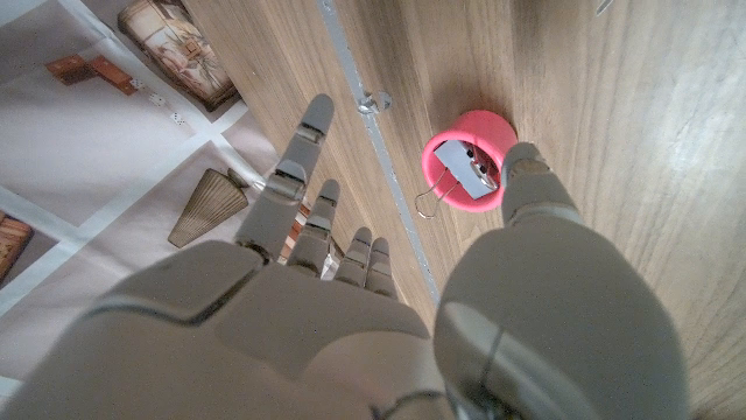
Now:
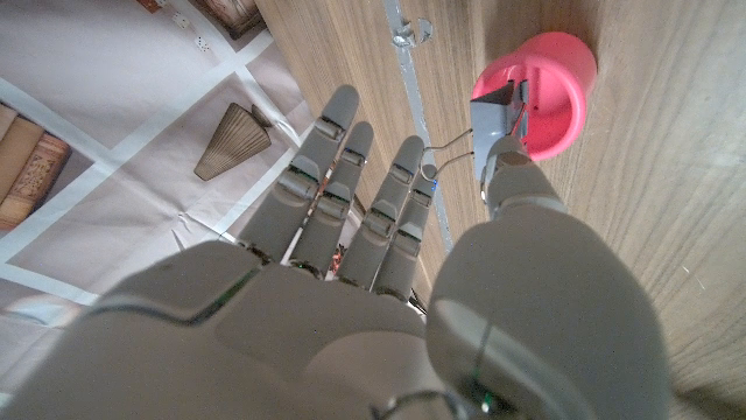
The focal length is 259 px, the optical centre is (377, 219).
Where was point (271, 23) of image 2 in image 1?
[245, 95]
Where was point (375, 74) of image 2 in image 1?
[345, 135]
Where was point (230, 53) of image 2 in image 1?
[205, 124]
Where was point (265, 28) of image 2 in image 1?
[239, 99]
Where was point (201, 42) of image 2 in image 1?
[176, 117]
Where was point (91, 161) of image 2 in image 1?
[55, 241]
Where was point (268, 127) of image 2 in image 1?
[245, 188]
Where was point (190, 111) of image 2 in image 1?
[165, 180]
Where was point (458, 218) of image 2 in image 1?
[438, 260]
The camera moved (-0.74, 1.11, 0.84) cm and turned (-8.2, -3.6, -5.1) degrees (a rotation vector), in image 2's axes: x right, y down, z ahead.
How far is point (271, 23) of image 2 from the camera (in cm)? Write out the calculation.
Same point in image 1: (245, 95)
Lens distortion: small, but non-square pixels can throw off triangulation
Estimated depth ~ 37.9 cm
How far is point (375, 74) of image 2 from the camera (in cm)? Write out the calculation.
Same point in image 1: (345, 135)
Lens distortion: small, but non-square pixels can throw off triangulation
Estimated depth ~ 29.9 cm
